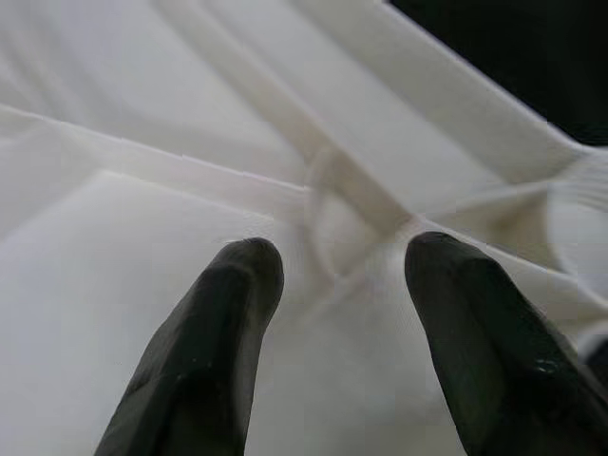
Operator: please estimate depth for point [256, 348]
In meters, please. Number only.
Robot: 0.080
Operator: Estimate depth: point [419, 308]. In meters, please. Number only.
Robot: 0.090
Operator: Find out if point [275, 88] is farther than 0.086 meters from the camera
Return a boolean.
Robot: true
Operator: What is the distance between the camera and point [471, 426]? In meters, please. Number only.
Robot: 0.064
